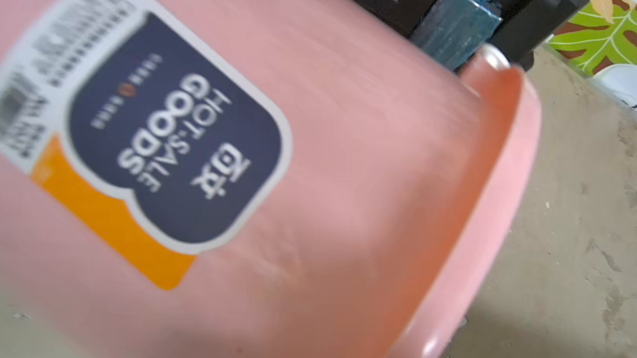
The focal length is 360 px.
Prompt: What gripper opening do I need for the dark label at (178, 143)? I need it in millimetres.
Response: 69 mm

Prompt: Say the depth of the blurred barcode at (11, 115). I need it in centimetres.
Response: 8.9 cm

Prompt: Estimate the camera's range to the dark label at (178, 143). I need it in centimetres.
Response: 8.9 cm

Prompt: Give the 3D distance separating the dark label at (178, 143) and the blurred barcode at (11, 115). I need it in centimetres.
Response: 4.1 cm

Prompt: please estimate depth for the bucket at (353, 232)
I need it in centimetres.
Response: 8.9 cm

